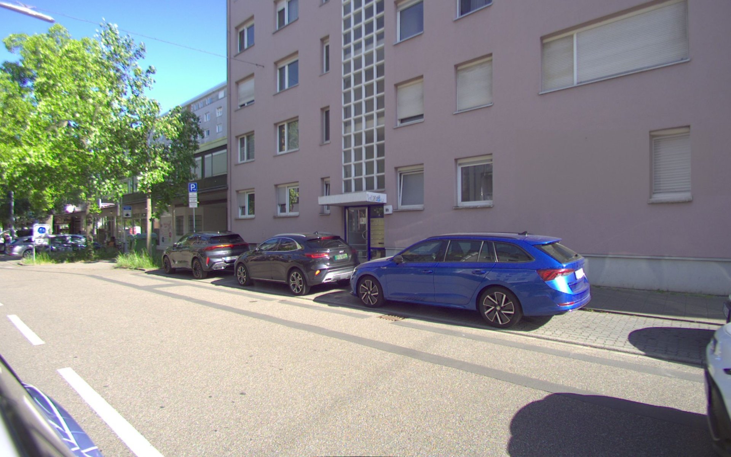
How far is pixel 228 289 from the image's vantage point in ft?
35.9

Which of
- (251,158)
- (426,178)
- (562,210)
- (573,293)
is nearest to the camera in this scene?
(573,293)

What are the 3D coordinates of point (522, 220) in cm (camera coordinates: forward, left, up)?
(998, -429, 17)

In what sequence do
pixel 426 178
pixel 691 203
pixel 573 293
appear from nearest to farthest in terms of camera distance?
pixel 573 293, pixel 691 203, pixel 426 178

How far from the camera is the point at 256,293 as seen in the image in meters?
10.2

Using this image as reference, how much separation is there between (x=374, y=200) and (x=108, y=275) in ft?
36.9

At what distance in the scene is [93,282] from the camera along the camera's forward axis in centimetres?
1267

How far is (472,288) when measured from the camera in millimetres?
6240

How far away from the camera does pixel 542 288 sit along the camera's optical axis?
561cm

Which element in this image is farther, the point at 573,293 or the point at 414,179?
the point at 414,179

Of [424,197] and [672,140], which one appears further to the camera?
[424,197]

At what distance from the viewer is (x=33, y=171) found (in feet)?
64.9

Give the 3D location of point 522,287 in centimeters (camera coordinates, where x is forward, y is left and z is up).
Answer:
(574, -246, -88)

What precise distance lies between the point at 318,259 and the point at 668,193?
7.80m

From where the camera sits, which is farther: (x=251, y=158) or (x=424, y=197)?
(x=251, y=158)

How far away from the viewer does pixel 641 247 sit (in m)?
8.31

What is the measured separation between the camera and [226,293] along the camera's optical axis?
32.7ft

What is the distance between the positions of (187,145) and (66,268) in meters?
8.26

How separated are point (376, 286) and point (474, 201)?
506 cm

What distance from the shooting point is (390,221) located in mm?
12884

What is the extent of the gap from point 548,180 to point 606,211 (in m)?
1.59

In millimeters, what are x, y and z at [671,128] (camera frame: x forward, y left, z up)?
(8140, -6688, 2046)

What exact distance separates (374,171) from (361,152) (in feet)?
3.54
